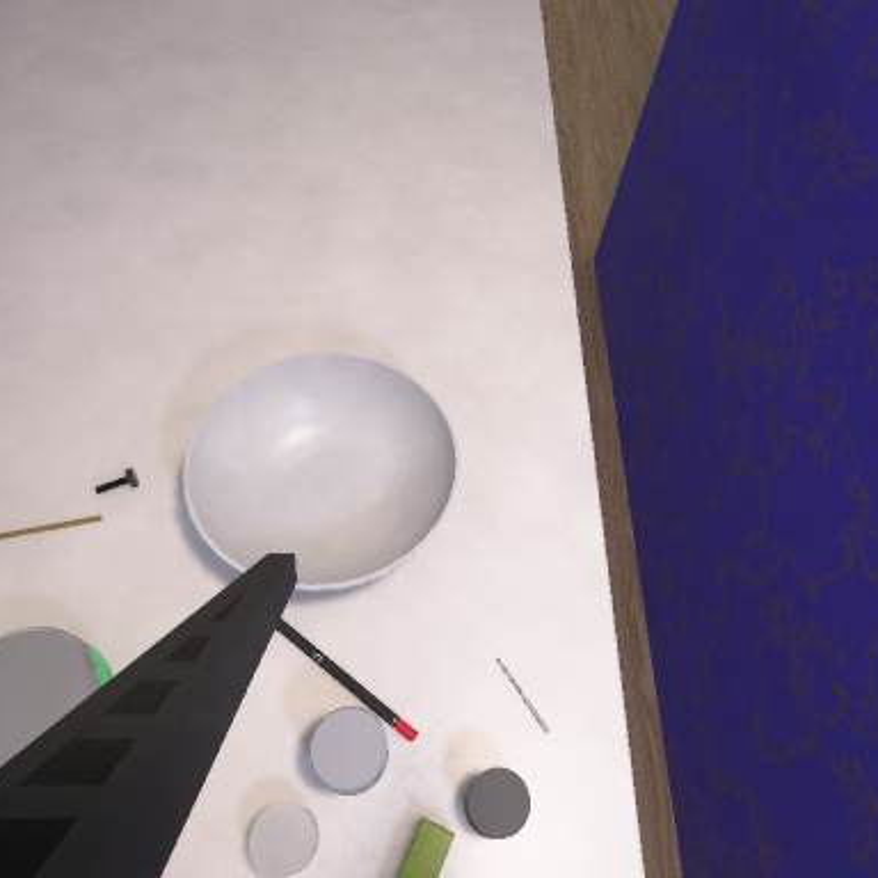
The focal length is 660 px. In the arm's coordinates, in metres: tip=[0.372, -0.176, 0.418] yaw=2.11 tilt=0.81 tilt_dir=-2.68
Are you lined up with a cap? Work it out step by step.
Cap: at (497, 803)
Spot straight below the gripper: (461, 767)
Gap right in the picture ~ 0.018 m
Gap up in the picture ~ -0.020 m
Picture right, in the arm's axes = (cos(yaw), sin(yaw)) = (cos(2.11), sin(2.11)) = (-0.513, 0.858)
Picture up, in the arm's axes = (-sin(yaw), cos(yaw)) = (-0.858, -0.513)
Move = gap right * picture right + gap up * picture up = 0.018 * (-0.513, 0.858) + (-0.020) * (-0.858, -0.513) = (0.008, 0.026) m
Target = tip + move = (0.372, -0.176) + (0.008, 0.026) = (0.380, -0.150) m
Length of the move = sqrt(0.008**2 + 0.026**2) = 0.027 m
Lined up (within 0.02 m)? 0.027 >= 0.02, so no
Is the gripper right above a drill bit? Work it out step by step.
Drill bit: at (524, 698)
Spot straight below the gripper: (461, 767)
Gap right in the picture ~ 0.041 m
Gap up in the picture ~ 0.039 m
Picture right, in the arm's axes = (cos(yaw), sin(yaw)) = (cos(2.11), sin(2.11)) = (-0.513, 0.858)
Picture up, in the arm's axes = (-sin(yaw), cos(yaw)) = (-0.858, -0.513)
Move = gap right * picture right + gap up * picture up = 0.041 * (-0.513, 0.858) + 0.039 * (-0.858, -0.513) = (-0.054, 0.015) m
Target = tip + move = (0.372, -0.176) + (-0.054, 0.015) = (0.318, -0.161) m
Length of the move = sqrt((-0.054)**2 + 0.015**2) = 0.056 m
Lined up (within 0.02 m)? 0.056 >= 0.02, so no
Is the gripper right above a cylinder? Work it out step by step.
Cylinder: at (348, 751)
Spot straight below the gripper: (461, 767)
Gap right in the picture ~ -0.065 m
Gap up in the picture ~ 0.005 m
Picture right, in the arm's axes = (cos(yaw), sin(yaw)) = (cos(2.11), sin(2.11)) = (-0.513, 0.858)
Picture up, in the arm's axes = (-sin(yaw), cos(yaw)) = (-0.858, -0.513)
Move = gap right * picture right + gap up * picture up = -0.065 * (-0.513, 0.858) + 0.005 * (-0.858, -0.513) = (0.029, -0.058) m
Target = tip + move = (0.372, -0.176) + (0.029, -0.058) = (0.401, -0.234) m
Length of the move = sqrt(0.029**2 + (-0.058)**2) = 0.065 m
Lined up (within 0.02 m)? 0.065 >= 0.02, so no
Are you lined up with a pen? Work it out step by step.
Pen: at (348, 682)
Spot straight below the gripper: (461, 767)
Gap right in the picture ~ -0.071 m
Gap up in the picture ~ 0.047 m
Picture right, in the arm's axes = (cos(yaw), sin(yaw)) = (cos(2.11), sin(2.11)) = (-0.513, 0.858)
Picture up, in the arm's axes = (-sin(yaw), cos(yaw)) = (-0.858, -0.513)
Move = gap right * picture right + gap up * picture up = -0.071 * (-0.513, 0.858) + 0.047 * (-0.858, -0.513) = (-0.004, -0.085) m
Target = tip + move = (0.372, -0.176) + (-0.004, -0.085) = (0.368, -0.261) m
Length of the move = sqrt((-0.004)**2 + (-0.085)**2) = 0.085 m
Lined up (within 0.02 m)? 0.085 >= 0.02, so no
